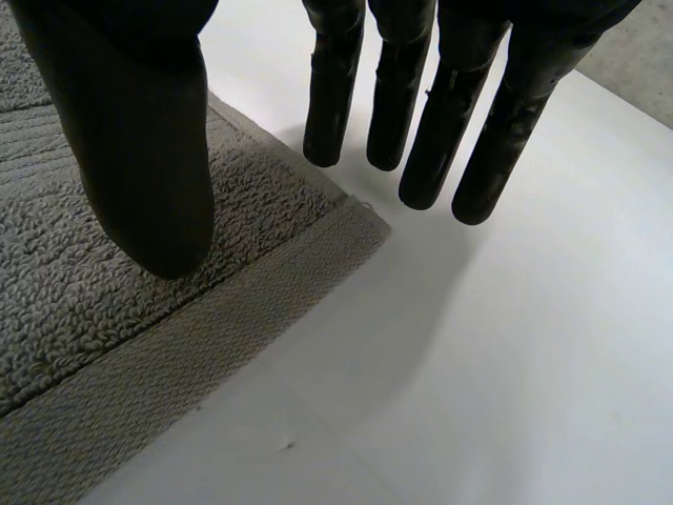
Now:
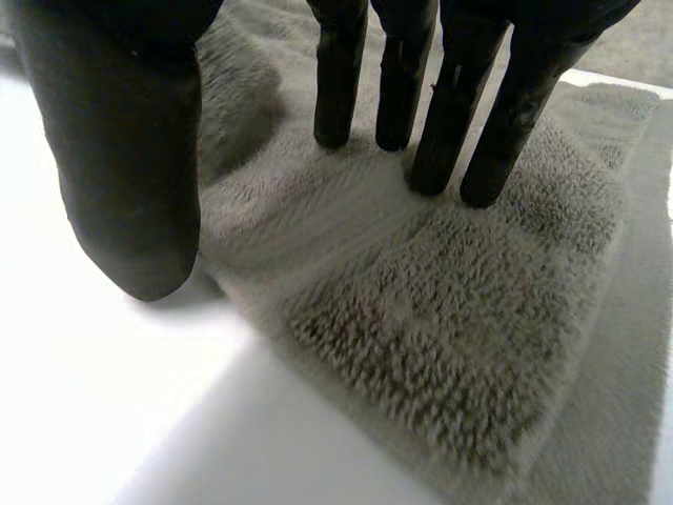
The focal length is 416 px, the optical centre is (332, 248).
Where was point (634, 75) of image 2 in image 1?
[592, 72]
